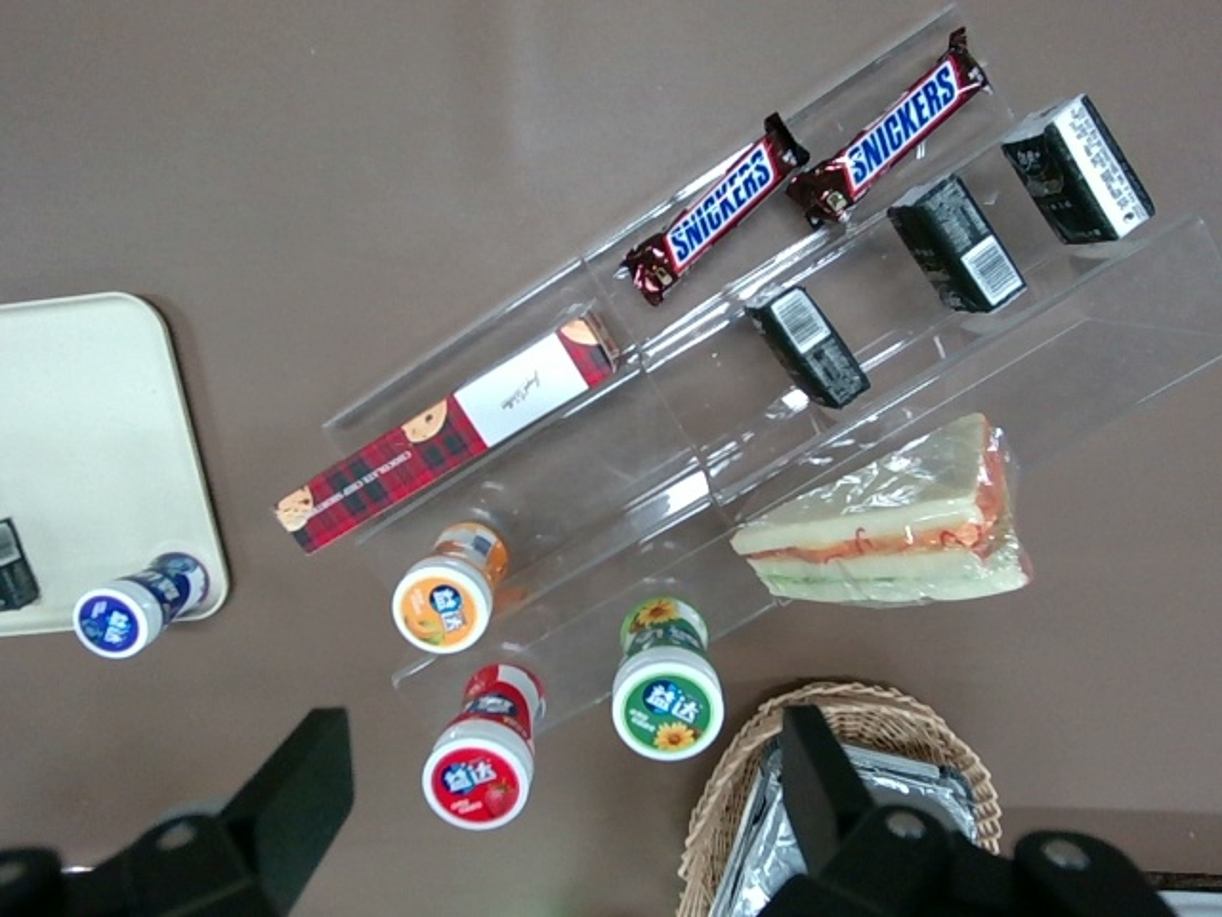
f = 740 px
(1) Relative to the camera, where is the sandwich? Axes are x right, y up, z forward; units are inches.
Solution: [5.2, -1.2, 12.9]
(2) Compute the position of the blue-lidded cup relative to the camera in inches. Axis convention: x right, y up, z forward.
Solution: [-14.1, -4.4, 20.6]
